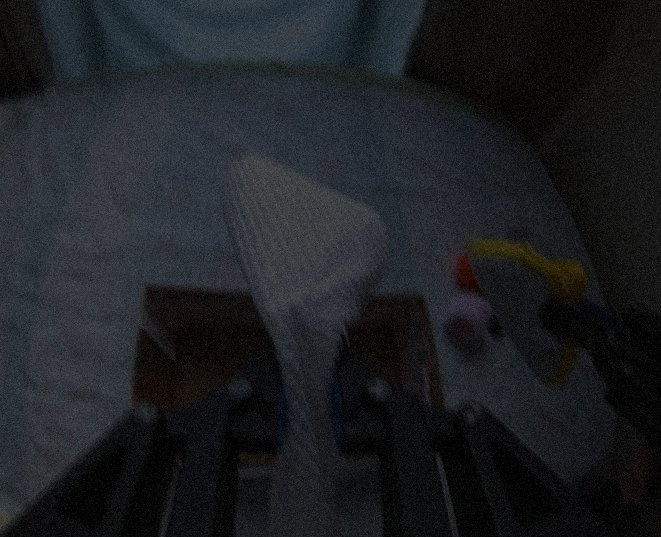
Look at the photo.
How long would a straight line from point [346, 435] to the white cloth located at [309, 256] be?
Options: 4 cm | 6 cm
6 cm
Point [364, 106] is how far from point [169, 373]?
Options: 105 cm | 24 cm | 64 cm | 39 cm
64 cm
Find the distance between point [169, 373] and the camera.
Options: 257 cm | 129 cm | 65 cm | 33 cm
33 cm
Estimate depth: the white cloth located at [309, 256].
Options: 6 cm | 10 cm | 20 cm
10 cm
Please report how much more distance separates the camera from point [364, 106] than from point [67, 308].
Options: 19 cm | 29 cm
29 cm
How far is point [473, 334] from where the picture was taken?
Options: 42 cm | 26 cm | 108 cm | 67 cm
42 cm
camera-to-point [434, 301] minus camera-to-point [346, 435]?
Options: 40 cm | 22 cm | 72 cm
40 cm
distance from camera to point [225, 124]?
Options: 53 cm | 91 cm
53 cm
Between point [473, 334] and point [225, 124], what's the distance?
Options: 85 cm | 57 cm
57 cm
